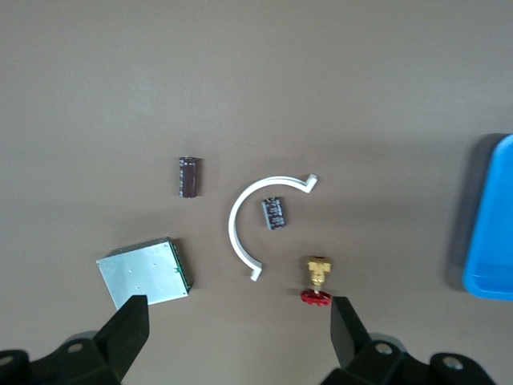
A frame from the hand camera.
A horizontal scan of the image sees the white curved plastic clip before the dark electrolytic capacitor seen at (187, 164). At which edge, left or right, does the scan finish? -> left
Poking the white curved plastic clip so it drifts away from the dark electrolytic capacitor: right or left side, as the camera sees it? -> left
